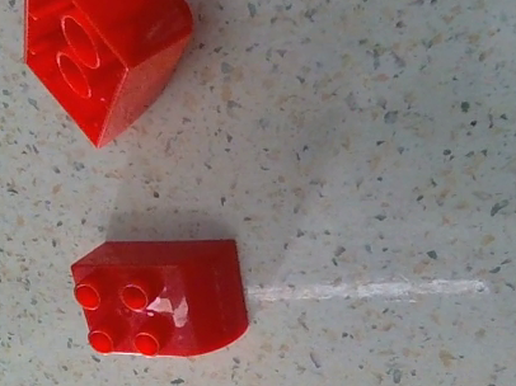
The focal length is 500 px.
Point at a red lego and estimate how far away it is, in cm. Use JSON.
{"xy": [153, 297], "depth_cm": 14.5}
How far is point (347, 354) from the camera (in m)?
0.161
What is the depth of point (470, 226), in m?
0.134
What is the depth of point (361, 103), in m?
0.128
